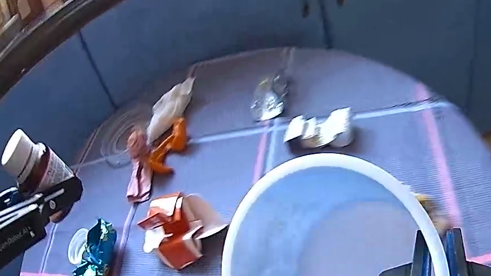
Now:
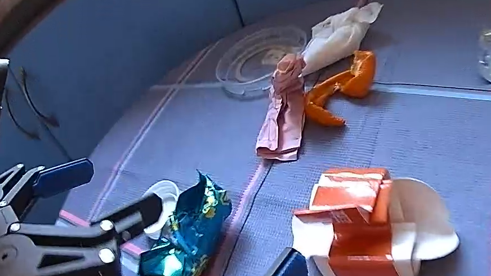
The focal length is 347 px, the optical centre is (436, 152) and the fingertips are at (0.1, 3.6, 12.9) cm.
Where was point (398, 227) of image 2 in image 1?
[192, 224]
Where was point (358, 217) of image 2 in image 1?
[164, 218]
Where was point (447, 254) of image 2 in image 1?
[215, 233]
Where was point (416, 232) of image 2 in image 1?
[202, 225]
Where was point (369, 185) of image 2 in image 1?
[171, 202]
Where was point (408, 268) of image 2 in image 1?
[192, 244]
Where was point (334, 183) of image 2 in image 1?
[156, 204]
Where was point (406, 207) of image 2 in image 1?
[194, 211]
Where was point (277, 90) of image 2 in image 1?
[133, 157]
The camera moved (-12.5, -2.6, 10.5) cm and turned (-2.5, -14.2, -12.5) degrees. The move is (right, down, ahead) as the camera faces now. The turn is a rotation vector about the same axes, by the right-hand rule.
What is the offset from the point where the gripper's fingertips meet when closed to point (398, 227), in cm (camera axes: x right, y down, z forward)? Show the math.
Same point in image 1: (192, 224)
Lens distortion: too large to triangulate
Depth: about 16.1 cm
Right of the camera = (x - centre x) * depth / focal length = (398 - 436) * 16.1 / 347 = -1.8 cm
Down from the camera = (y - centre y) * depth / focal length = (227 - 152) * 16.1 / 347 = 3.5 cm
From the fingertips = (right, down, depth) - fingertips = (-1.8, 3.5, 16.1) - (0.1, 3.6, 12.9) = (-1.9, -0.1, 3.2) cm
Would the fingertips close on that exact spot? no
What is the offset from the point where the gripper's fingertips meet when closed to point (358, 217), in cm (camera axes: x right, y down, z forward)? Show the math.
Same point in image 1: (164, 218)
Lens distortion: too large to triangulate
Depth: about 14.4 cm
Right of the camera = (x - centre x) * depth / focal length = (358 - 436) * 14.4 / 347 = -3.2 cm
Down from the camera = (y - centre y) * depth / focal length = (217 - 152) * 14.4 / 347 = 2.7 cm
From the fingertips = (right, down, depth) - fingertips = (-3.2, 2.7, 14.4) - (0.1, 3.6, 12.9) = (-3.3, -0.9, 1.5) cm
Would the fingertips close on that exact spot? no
